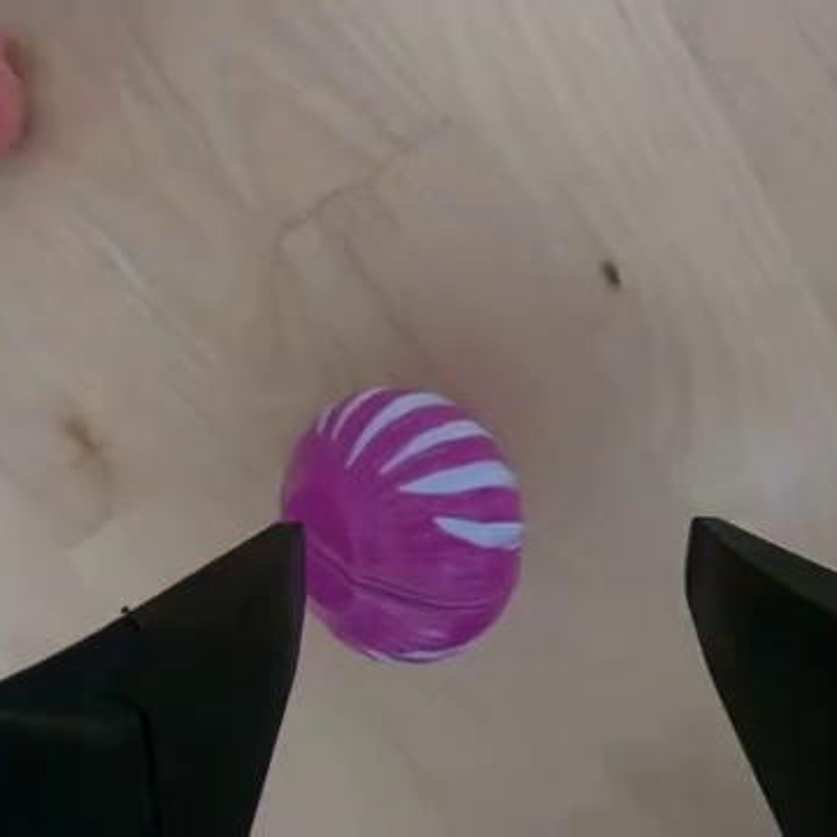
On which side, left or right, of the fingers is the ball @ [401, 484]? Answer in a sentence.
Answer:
To reach the ball @ [401, 484], the hand has to go left.
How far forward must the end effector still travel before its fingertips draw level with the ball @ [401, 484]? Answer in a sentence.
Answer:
The ball @ [401, 484] lies ahead of the gripper tips, along the gripper axis, by 19 mm.
